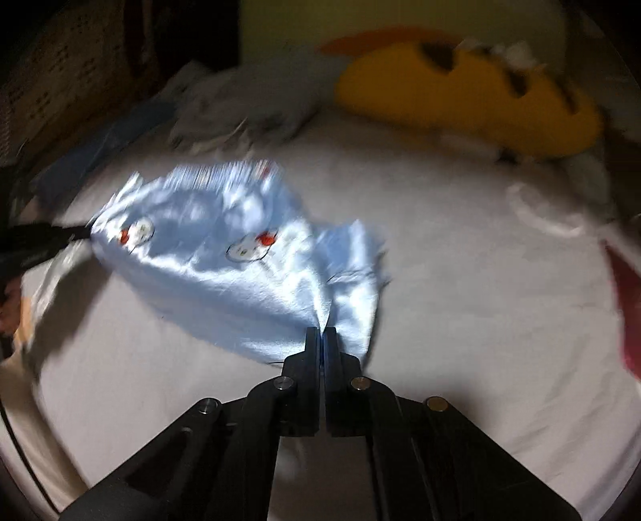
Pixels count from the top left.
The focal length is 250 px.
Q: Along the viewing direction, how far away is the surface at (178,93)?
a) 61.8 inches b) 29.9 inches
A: b
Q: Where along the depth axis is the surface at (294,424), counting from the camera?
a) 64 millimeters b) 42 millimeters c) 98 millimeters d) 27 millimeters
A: a
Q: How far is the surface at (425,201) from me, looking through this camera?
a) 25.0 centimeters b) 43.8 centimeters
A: a
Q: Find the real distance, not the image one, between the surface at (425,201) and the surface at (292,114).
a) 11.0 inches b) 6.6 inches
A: a
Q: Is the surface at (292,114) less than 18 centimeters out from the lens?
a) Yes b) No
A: b
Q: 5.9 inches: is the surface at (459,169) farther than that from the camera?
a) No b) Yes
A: b
